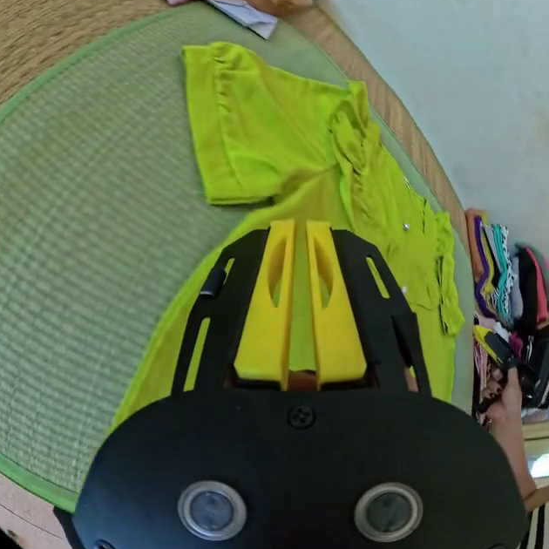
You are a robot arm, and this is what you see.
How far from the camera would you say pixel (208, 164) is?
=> 19.9cm
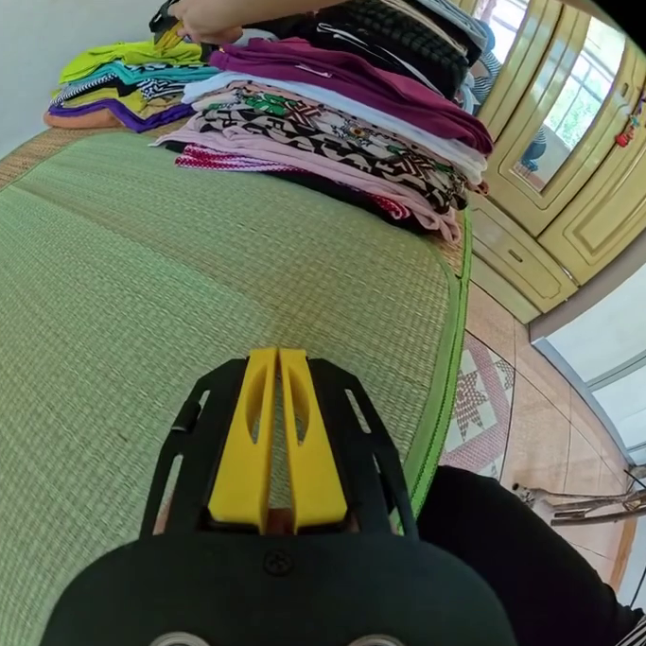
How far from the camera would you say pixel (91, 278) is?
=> 13.2cm
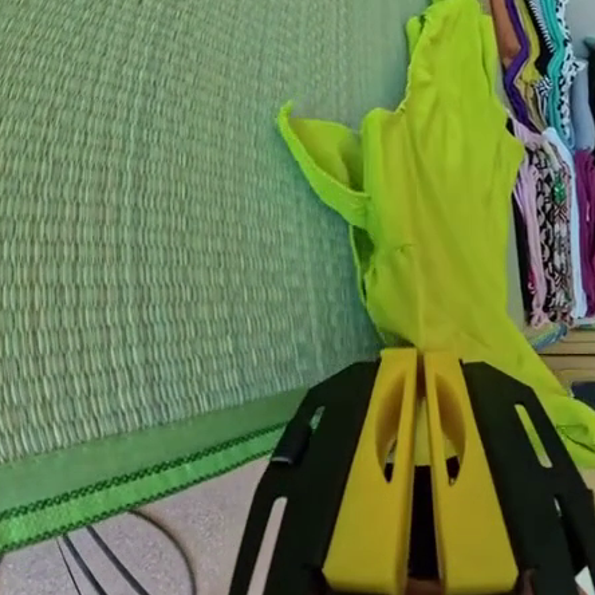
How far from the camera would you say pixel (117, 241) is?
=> 14.9cm
